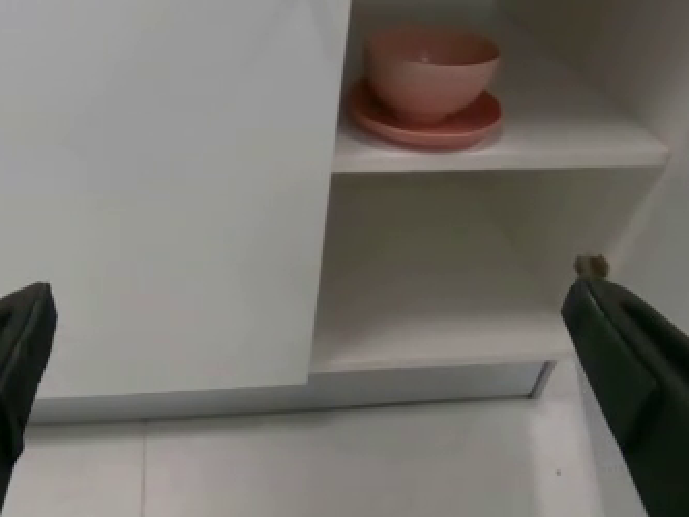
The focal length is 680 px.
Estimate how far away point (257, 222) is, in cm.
67.5
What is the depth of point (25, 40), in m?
0.54
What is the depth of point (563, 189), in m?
0.89
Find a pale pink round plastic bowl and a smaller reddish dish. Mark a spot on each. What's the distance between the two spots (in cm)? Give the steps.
Pale pink round plastic bowl: pixel (431, 79), depth ~ 66.9 cm
Smaller reddish dish: pixel (460, 131), depth ~ 69.3 cm
Difference in the image plane ~ 5.6 cm
Depth difference = 69.3 - 66.9 = 2.4 cm
Total distance = sqrt(difference in the image plane**2 + depth difference**2) = sqrt(5.6**2 + 2.4**2) = 6.1 cm
